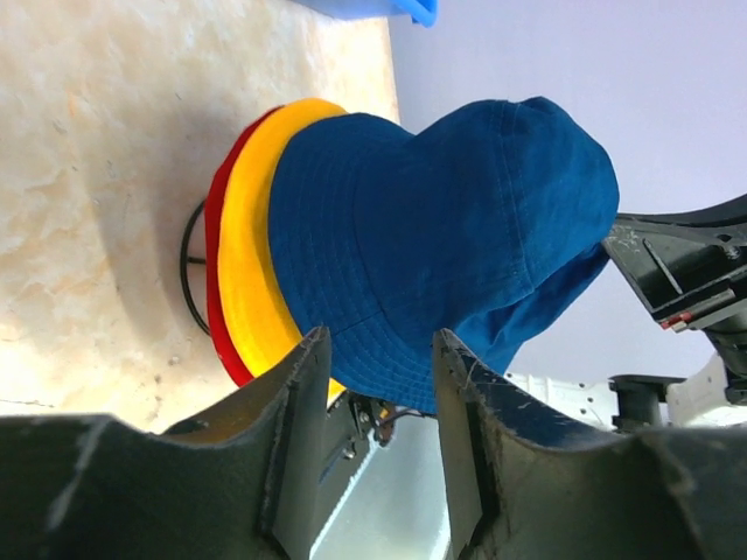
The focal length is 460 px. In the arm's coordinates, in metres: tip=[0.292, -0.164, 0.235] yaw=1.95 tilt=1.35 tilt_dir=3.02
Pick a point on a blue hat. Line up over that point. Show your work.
Blue hat: pixel (465, 226)
Where the gripper would land: (11, 344)
Error right in the image ≈ 0.083 m
Error up in the image ≈ 0.059 m
Image right, in the arm's axes = (cos(yaw), sin(yaw)) = (cos(1.95), sin(1.95)) = (-0.370, 0.929)
Image up, in the arm's axes = (-sin(yaw), cos(yaw)) = (-0.929, -0.370)
Move = error right * image right + error up * image up = 0.083 * (-0.370, 0.929) + 0.059 * (-0.929, -0.370) = (-0.086, 0.055) m
Goal = tip + move = (0.292, -0.164) + (-0.086, 0.055) = (0.206, -0.109) m
Length of the move = sqrt((-0.086)^2 + 0.055^2) = 0.102 m
Lined up to begin with (within 0.02 m)? 0.102 >= 0.02, so no
